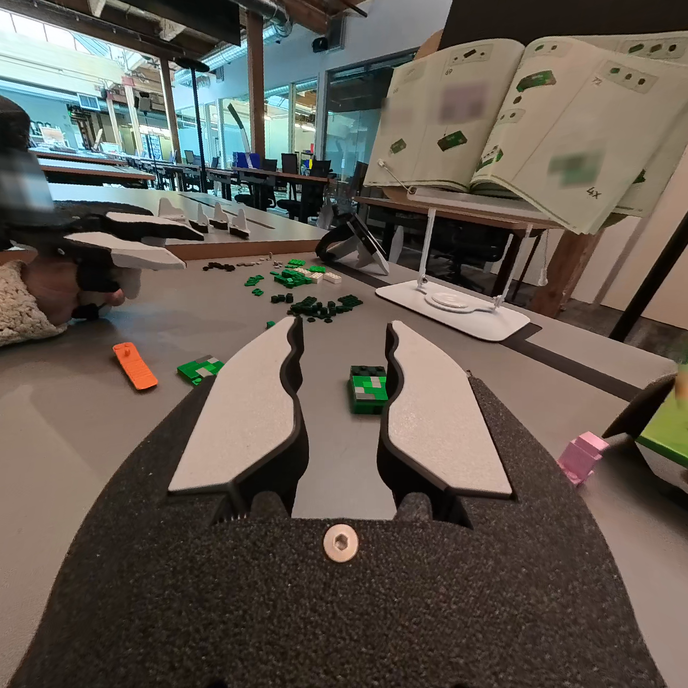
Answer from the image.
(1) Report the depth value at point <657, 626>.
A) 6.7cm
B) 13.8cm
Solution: B
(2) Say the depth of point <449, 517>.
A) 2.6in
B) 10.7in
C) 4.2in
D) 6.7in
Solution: A
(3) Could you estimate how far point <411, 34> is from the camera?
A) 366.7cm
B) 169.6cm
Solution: A
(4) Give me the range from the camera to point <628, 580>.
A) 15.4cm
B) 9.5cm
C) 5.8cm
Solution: A
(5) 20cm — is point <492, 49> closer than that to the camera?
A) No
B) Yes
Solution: A
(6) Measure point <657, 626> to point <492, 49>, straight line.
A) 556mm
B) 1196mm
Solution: A
